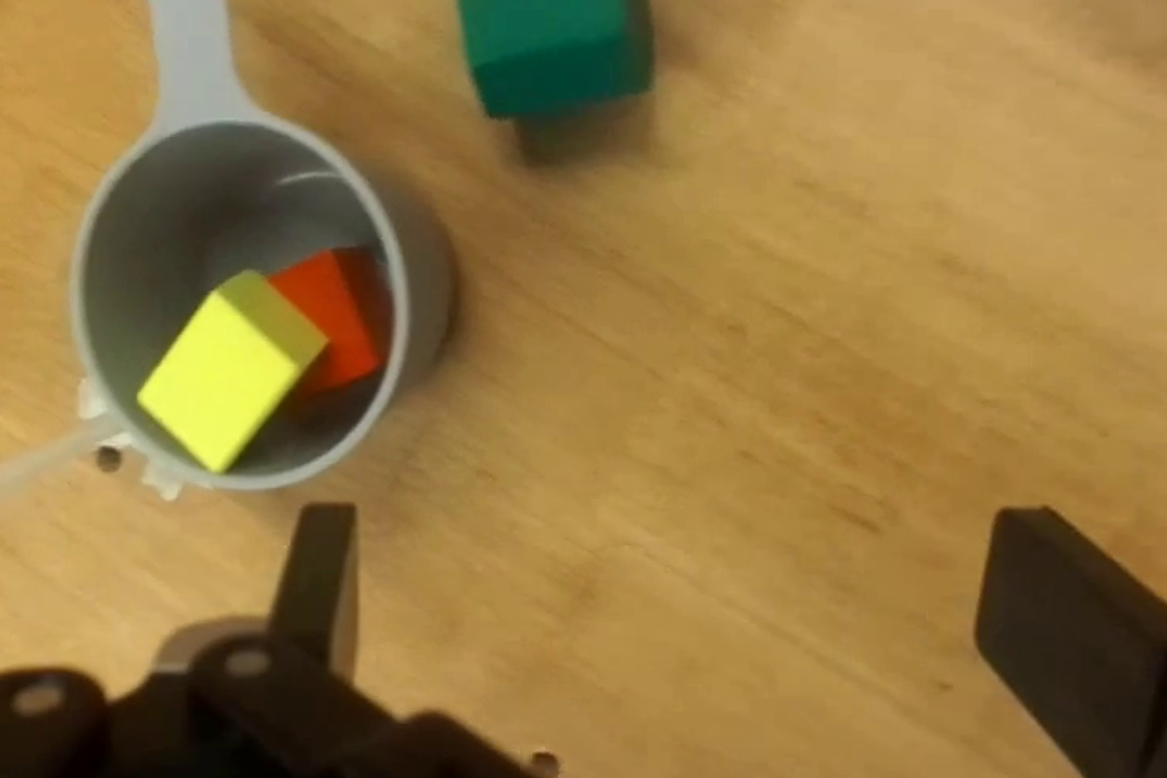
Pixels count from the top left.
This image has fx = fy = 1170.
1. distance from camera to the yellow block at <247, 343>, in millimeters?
~267mm
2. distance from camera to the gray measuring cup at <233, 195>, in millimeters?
~317mm
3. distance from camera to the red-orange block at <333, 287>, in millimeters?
~290mm
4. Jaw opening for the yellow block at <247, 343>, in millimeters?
~28mm
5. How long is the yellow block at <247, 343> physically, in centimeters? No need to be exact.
~4cm
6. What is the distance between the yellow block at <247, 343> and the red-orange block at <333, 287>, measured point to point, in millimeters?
~33mm
